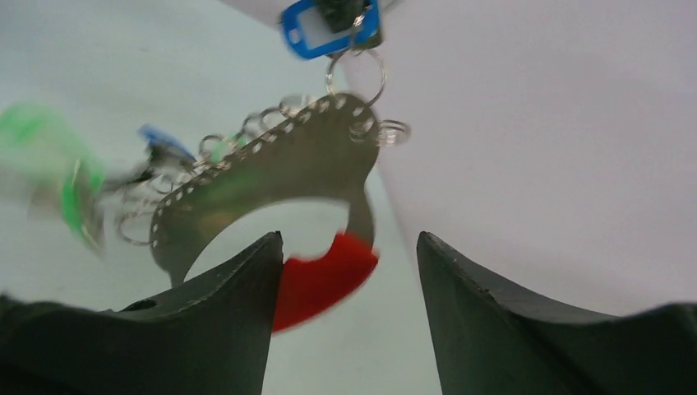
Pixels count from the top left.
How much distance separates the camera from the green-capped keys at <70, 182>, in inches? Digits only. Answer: 12.7
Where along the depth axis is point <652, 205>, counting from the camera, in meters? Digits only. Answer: 0.487
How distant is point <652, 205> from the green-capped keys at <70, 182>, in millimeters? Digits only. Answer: 698
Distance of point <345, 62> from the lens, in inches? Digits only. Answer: 33.5
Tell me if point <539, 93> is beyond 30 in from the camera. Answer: No.
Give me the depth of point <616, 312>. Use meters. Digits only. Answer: 0.509
